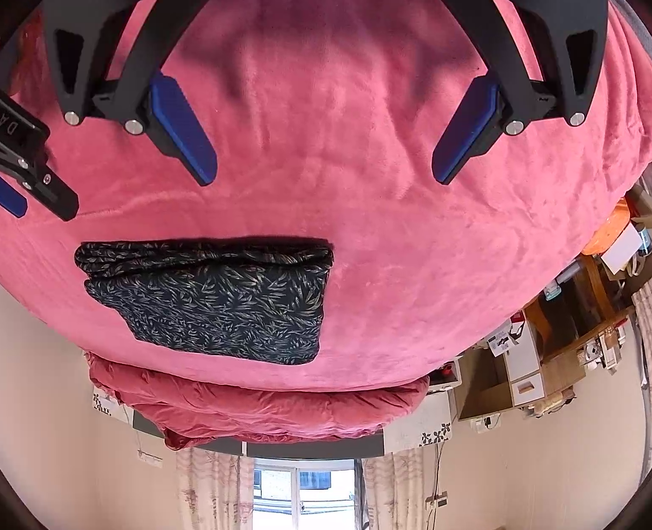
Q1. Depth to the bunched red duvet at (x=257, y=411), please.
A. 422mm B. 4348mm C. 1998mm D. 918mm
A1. D.

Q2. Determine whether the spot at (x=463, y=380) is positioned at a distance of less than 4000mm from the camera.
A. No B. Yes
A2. B.

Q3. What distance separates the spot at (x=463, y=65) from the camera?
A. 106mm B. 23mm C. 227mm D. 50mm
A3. A.

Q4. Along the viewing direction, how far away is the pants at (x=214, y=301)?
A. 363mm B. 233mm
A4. B.

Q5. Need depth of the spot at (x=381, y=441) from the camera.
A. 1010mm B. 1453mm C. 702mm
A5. B.

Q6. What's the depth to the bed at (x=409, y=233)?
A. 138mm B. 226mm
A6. B.

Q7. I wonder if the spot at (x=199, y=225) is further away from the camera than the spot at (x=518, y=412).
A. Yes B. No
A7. B.

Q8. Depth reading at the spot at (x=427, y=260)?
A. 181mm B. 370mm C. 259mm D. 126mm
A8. C.

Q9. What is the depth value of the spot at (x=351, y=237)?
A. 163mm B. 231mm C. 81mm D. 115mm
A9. B.

